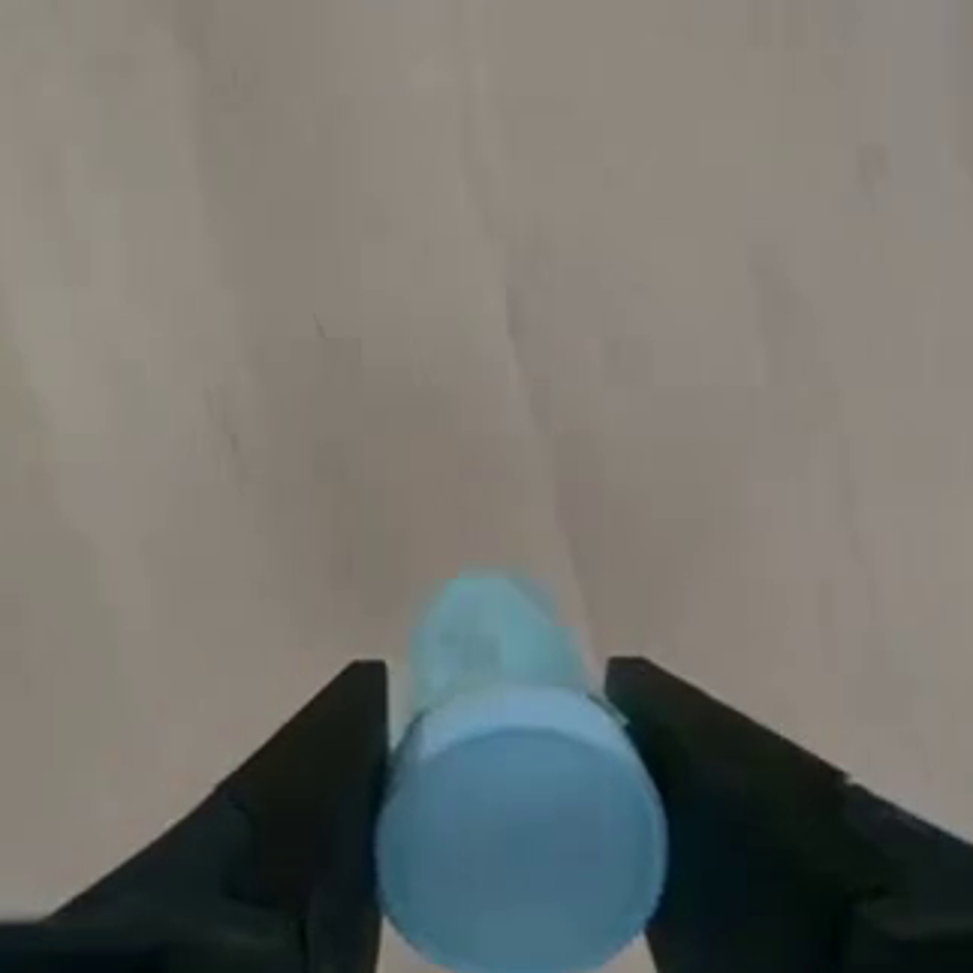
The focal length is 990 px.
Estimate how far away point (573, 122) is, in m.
0.188
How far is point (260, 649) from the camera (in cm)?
20.4
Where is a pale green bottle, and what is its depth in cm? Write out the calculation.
Location: (516, 829)
Edges: (392, 760), (665, 811)
Span in pixels = sqrt((665 - 392)**2 + (811 - 760)**2) = 278 px
Real span ~ 2.4 cm
Distance = focal length * real span / span in pixels = 990 * 2.4 / 278 = 8.5 cm
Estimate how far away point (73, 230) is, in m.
0.195
